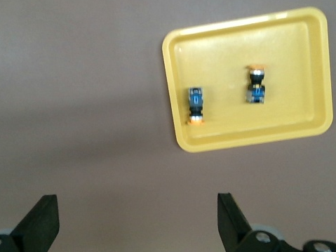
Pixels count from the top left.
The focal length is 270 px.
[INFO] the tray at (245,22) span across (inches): 13.3
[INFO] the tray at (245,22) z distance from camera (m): 0.554
